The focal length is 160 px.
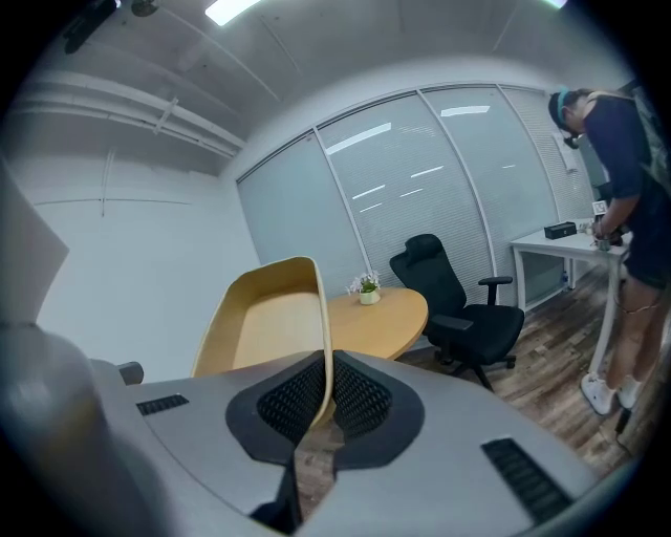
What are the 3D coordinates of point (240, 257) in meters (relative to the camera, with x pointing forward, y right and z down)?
(1.570, -1.029, -0.145)

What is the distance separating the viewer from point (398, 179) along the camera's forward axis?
1.141m

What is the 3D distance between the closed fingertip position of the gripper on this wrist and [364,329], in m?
0.605

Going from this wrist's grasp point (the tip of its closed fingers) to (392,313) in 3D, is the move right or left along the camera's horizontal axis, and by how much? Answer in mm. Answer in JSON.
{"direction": "right", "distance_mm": 280}

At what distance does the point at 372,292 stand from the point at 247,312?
0.830 metres

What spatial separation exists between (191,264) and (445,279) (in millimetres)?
2001

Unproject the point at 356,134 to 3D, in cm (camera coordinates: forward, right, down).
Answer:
(113.5, 19.1, -119.7)

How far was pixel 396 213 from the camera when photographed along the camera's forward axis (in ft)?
3.933

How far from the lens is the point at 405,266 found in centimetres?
103.4

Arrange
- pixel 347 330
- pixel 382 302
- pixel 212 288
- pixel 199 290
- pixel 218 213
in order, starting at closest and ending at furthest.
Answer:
pixel 347 330, pixel 382 302, pixel 199 290, pixel 212 288, pixel 218 213

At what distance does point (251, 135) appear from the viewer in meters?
1.322

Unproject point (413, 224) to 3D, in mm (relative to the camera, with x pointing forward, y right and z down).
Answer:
(1184, 636, -373)

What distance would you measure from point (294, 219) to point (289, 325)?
4.627ft

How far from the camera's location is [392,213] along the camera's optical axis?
1.207 metres

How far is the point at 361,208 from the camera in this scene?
1.258m

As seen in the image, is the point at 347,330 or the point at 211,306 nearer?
the point at 347,330

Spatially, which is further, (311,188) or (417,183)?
(311,188)

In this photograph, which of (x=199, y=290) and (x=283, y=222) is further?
(x=283, y=222)

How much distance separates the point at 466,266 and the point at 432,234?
47.4 centimetres

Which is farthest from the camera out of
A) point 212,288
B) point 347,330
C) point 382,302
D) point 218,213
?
point 218,213

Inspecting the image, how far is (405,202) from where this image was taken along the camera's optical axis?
1.167 m

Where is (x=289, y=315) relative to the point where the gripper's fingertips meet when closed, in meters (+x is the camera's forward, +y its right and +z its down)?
(0.049, -0.039, -0.008)

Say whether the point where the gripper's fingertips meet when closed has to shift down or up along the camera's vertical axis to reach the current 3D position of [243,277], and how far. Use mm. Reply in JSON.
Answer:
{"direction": "up", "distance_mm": 46}

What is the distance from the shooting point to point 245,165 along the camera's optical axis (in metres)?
1.400

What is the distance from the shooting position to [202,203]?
1.263m

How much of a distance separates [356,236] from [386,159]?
0.704m

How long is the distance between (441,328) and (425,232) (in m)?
0.832
